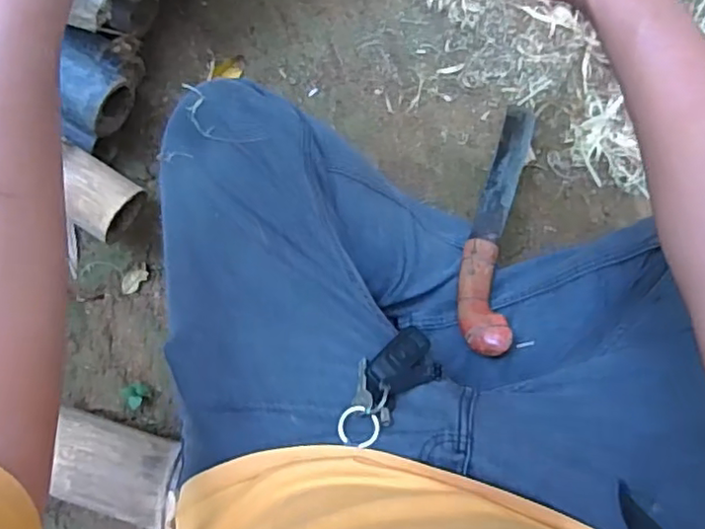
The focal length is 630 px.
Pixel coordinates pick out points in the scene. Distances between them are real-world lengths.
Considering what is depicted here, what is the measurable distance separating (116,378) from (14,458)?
465mm

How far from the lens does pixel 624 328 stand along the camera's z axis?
53.6 centimetres

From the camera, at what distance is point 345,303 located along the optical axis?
1.796ft

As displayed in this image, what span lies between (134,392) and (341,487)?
406mm

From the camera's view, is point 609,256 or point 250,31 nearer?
point 609,256

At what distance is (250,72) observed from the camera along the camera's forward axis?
2.706ft

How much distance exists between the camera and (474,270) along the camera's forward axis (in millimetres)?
638

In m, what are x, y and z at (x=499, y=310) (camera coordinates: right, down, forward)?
(0.146, 0.046, 0.625)

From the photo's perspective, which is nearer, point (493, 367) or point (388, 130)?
point (493, 367)

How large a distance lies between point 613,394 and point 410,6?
0.550 m

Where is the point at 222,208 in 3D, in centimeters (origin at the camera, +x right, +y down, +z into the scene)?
(-11.3, -4.8, 54.6)

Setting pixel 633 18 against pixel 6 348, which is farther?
pixel 633 18

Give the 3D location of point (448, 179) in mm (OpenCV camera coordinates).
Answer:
(122, -108, 797)

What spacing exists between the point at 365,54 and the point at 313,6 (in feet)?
0.310

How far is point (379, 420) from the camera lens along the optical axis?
501mm

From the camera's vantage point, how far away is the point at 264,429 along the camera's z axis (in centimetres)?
51.2

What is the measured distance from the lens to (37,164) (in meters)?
0.335

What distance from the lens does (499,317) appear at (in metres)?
0.597

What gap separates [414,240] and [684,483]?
315mm

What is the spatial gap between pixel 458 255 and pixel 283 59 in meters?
0.354

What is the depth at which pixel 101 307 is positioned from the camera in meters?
0.801

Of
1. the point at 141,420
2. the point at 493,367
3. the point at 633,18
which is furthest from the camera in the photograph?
the point at 141,420

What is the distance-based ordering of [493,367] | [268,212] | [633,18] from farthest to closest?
[493,367]
[268,212]
[633,18]
